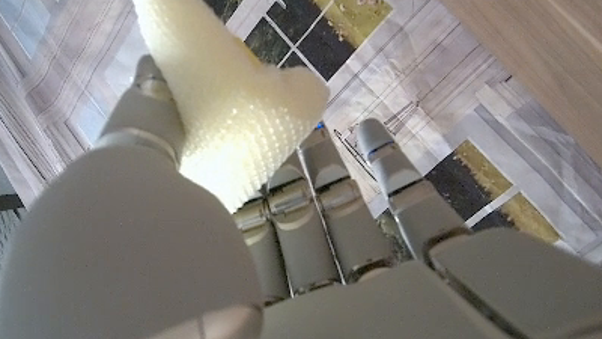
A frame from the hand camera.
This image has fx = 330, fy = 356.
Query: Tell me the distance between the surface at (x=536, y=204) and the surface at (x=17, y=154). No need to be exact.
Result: Approximately 997 mm.
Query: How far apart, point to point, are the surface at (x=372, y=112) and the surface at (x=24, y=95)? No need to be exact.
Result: Approximately 754 mm.
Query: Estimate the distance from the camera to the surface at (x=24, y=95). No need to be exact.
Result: Approximately 695 mm.
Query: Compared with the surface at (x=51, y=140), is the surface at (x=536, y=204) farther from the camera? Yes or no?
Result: No.
